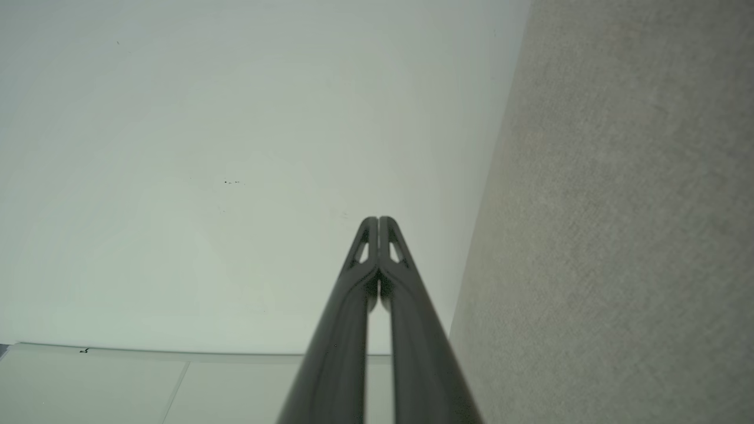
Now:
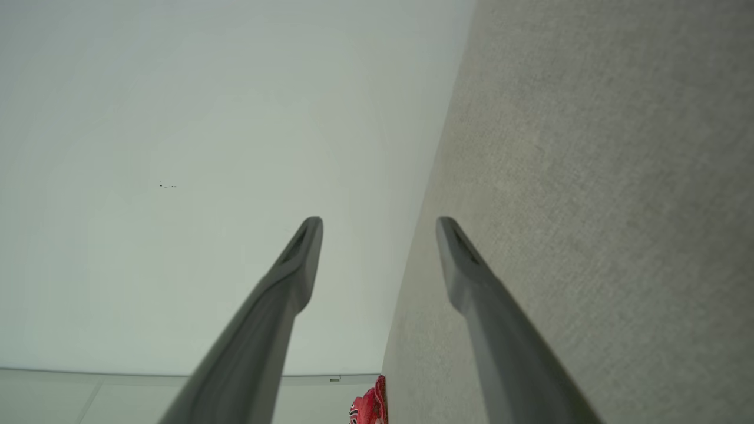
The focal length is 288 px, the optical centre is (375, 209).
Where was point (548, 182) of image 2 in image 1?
[676, 149]
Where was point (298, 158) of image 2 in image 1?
[351, 145]
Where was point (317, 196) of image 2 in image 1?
[372, 182]
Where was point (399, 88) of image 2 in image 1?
[452, 58]
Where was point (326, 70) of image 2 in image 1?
[373, 50]
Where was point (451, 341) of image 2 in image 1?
[537, 333]
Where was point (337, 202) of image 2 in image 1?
[393, 186]
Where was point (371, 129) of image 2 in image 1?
[425, 107]
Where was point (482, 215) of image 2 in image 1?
[575, 193]
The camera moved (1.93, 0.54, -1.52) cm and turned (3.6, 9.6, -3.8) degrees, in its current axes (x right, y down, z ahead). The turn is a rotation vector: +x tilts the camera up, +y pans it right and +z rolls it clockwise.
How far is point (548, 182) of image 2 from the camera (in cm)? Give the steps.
Match in image 1: (676, 149)
Lens distortion: too large to triangulate
Depth ≈ 17.5 cm
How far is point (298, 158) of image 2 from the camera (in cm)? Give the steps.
Match in image 1: (351, 145)
Lens distortion: small
With the camera's turn undone = (351, 145) rotated by (-3.6, -9.6, 3.8) degrees = (306, 159)
Disparity in x = 306 - 298 = 8 px, too small to triangulate
Depth ≈ 58.9 cm
